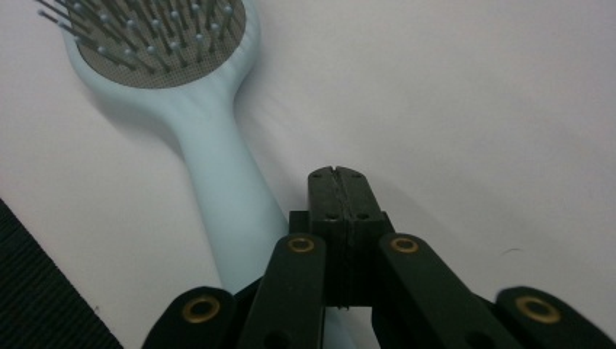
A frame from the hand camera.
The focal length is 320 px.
Q: How far off is point x=417, y=28 from whoever took this picture? Use m. Digits only.
A: 0.184
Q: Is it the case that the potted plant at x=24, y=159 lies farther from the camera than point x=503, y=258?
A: Not in this picture.
Q: Estimate how far the pale blue handle at x=234, y=197 lies from point x=468, y=121 in the physical scene. Use m. Digits only.
A: 0.129
